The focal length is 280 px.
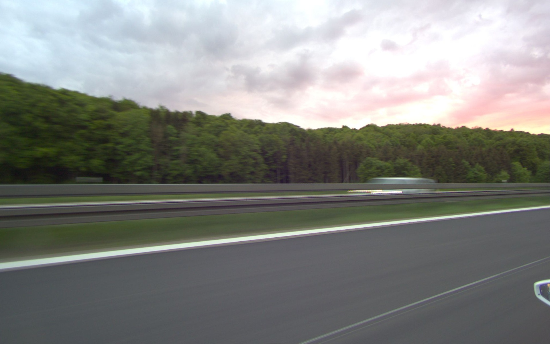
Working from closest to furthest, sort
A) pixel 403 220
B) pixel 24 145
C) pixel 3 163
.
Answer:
pixel 403 220
pixel 3 163
pixel 24 145

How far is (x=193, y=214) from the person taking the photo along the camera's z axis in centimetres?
653

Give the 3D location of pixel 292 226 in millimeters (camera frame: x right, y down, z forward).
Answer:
(453, 1434, 8079)

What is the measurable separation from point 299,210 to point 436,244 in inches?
135

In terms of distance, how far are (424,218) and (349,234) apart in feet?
15.0

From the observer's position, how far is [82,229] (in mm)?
6527

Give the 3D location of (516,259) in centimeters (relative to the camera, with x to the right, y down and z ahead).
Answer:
(456, 155, 537)

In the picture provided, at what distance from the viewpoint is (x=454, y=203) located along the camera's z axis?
13359mm

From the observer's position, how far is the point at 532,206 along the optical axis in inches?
585

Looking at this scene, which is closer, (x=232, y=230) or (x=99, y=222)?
(x=99, y=222)

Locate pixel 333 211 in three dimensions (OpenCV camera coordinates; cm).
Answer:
(202, 131, 1014)

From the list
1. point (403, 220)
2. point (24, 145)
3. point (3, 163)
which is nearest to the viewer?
point (403, 220)

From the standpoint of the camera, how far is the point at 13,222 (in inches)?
196

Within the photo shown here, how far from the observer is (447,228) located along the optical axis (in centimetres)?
839

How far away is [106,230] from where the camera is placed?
6.72 m

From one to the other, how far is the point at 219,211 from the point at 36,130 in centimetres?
9848

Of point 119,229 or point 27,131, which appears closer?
point 119,229

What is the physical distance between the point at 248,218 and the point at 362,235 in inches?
118

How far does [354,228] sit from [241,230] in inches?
125

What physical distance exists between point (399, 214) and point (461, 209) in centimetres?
488

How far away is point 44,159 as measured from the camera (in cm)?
7862

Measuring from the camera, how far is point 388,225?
337 inches
